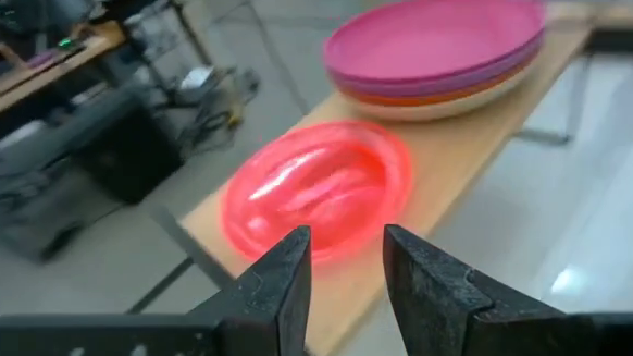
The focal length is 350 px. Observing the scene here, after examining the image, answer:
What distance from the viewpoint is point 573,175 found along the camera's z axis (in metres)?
0.401

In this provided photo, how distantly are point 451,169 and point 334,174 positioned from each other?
94 mm

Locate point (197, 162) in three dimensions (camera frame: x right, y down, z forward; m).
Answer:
(-0.799, -0.102, 2.365)

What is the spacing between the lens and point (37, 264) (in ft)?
6.917

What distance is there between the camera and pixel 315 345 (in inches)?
7.99

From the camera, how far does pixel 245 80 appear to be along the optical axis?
3040 millimetres

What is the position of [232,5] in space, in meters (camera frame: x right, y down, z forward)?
(-1.154, -2.351, 4.840)

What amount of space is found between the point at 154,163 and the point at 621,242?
2.355 meters

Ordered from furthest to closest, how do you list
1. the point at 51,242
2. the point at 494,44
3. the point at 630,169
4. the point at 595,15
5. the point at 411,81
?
the point at 51,242 > the point at 595,15 > the point at 630,169 > the point at 494,44 > the point at 411,81

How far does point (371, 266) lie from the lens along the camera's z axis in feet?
0.755

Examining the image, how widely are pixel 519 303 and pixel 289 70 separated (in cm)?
303.2

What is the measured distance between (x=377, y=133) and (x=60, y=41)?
273.0cm

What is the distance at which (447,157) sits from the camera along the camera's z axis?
0.915 ft

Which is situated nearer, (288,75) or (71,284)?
(71,284)

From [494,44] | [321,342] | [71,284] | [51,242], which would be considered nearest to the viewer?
[321,342]

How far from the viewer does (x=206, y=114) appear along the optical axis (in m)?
2.833

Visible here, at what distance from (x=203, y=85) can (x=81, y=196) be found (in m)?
1.293

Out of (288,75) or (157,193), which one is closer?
(157,193)

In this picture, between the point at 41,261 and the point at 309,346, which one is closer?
the point at 309,346

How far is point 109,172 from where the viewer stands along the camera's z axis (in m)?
2.077

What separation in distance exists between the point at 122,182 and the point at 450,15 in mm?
2229

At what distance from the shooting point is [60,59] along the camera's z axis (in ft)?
6.670

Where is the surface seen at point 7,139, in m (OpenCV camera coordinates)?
(-1.952, -0.240, 2.208)
